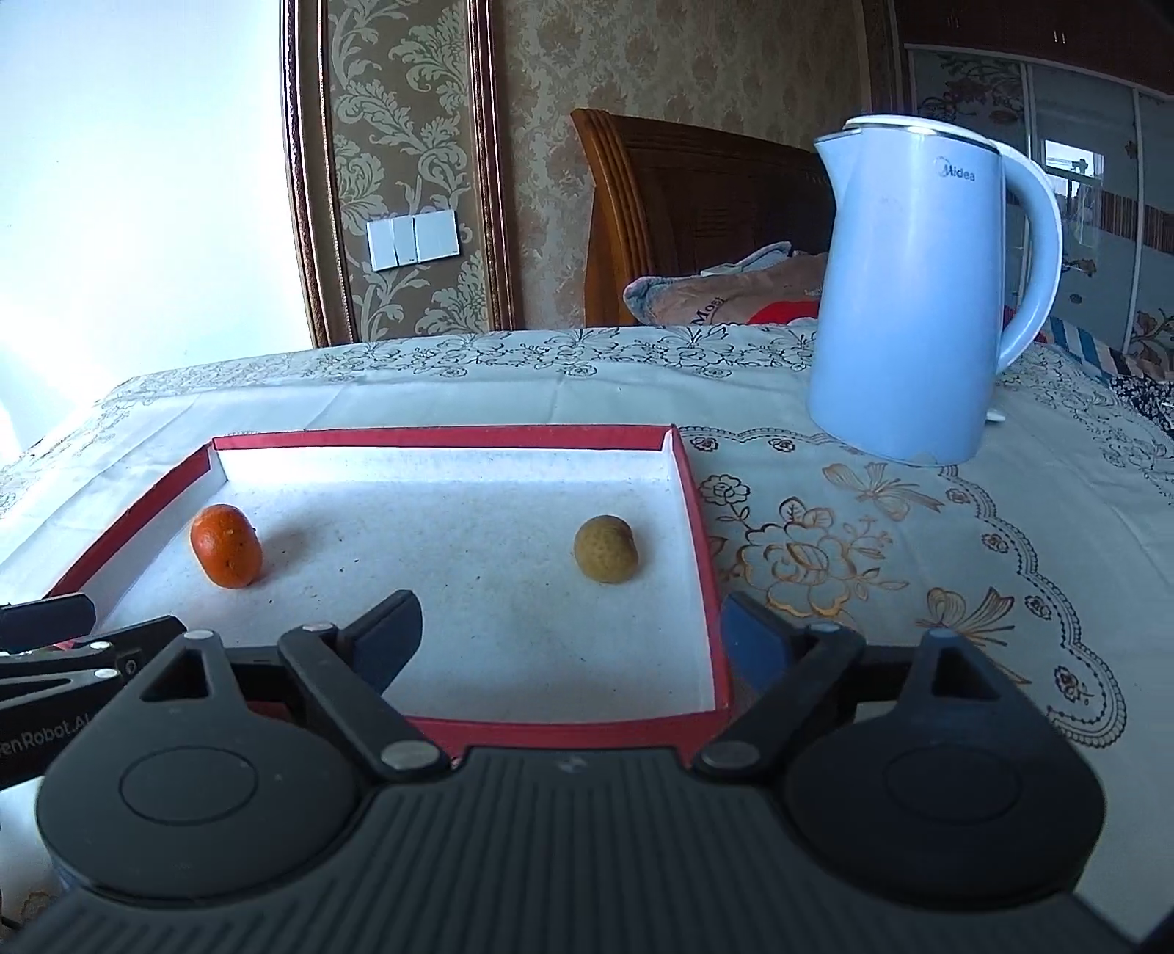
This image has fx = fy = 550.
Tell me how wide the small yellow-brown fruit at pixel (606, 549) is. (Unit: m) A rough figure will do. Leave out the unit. 0.03
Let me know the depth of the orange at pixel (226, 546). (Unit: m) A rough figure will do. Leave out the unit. 0.22
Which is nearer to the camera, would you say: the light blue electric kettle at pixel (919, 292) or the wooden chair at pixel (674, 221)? light blue electric kettle
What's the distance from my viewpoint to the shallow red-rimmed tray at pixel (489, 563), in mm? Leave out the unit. 256
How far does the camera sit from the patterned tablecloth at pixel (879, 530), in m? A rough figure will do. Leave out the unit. 0.26
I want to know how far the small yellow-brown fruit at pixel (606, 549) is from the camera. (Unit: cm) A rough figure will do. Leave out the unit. 23
